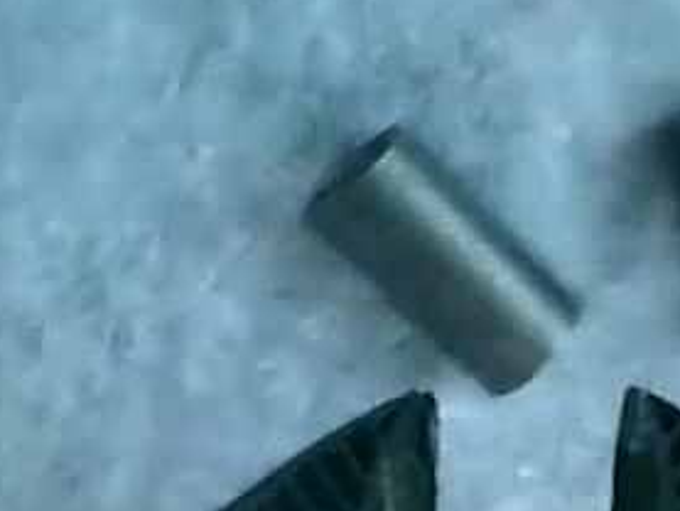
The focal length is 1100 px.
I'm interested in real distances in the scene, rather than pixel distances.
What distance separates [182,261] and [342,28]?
36mm

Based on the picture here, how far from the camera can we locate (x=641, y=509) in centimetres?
10.8

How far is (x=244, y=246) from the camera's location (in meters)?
0.15

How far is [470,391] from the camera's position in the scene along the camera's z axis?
0.499 feet

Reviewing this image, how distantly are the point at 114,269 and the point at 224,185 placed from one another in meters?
0.02

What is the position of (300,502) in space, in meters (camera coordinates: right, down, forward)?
(-0.004, 0.023, 0.107)

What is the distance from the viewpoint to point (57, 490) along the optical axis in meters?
0.14

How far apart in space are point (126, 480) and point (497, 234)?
2.19 inches

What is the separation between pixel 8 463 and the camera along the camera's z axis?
144 millimetres

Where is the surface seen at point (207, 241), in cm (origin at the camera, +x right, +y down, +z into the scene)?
(-1.7, -0.2, 14.5)

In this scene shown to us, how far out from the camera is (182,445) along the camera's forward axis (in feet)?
0.48

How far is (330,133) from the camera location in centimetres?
14.6

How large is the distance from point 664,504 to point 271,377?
0.06m

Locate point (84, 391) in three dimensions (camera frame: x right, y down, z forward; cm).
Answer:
(-3.1, 1.7, 14.4)

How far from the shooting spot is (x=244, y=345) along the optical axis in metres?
0.15

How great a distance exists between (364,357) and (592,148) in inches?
1.69

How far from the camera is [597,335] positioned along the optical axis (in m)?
0.15

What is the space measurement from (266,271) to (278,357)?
11 millimetres
